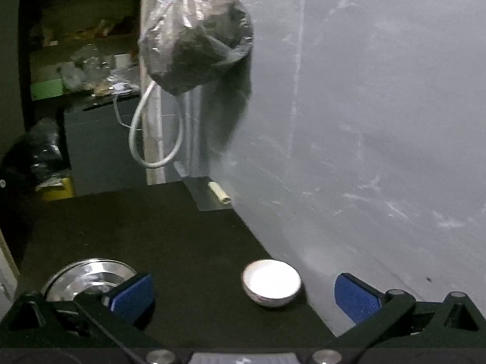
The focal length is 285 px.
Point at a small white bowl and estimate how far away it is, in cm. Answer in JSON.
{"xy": [271, 282], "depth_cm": 41.2}
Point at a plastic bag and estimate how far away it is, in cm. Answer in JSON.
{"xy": [198, 44], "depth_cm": 41.9}
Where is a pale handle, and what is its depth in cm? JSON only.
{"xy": [220, 193], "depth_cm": 67.2}
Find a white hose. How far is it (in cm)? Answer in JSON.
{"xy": [134, 126], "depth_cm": 75.5}
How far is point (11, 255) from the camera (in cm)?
90.3
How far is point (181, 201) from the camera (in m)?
0.67
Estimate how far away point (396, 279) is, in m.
0.26
